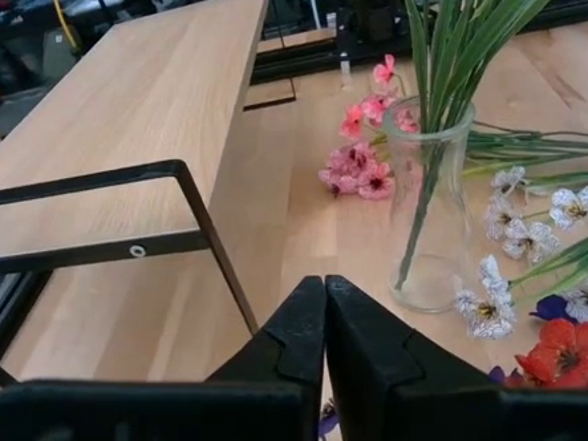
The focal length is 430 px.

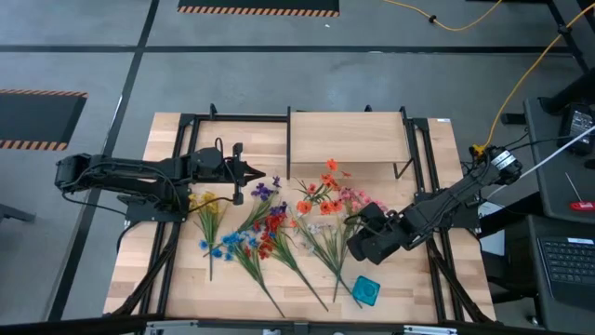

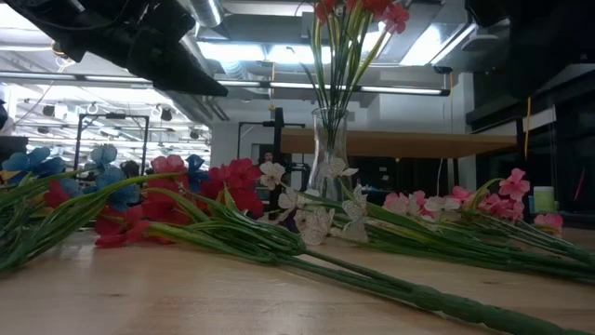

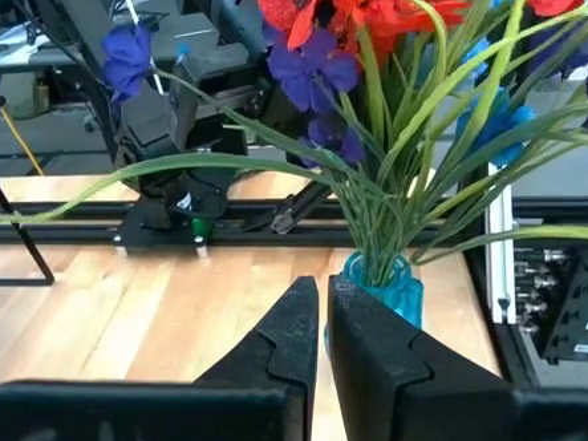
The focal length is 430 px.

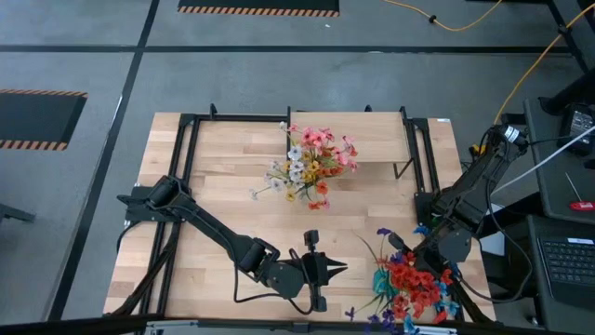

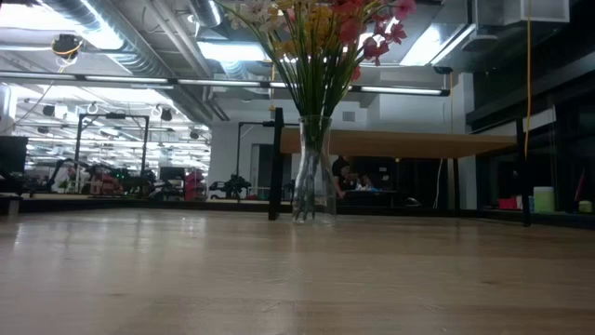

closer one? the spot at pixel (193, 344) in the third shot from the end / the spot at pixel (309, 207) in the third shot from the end The spot at pixel (193, 344) in the third shot from the end.
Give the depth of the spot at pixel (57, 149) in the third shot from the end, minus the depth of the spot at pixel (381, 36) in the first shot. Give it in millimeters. 2142 mm.
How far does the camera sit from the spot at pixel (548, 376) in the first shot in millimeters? ~213 mm.
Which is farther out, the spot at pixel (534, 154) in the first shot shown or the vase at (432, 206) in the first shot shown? The spot at pixel (534, 154) in the first shot shown.
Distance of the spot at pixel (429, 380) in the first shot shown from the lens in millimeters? ~59 mm.
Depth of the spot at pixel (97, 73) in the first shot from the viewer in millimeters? ~385 mm.
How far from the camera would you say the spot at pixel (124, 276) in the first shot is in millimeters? ~399 mm.
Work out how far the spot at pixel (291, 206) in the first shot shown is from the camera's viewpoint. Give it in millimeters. ~425 mm.
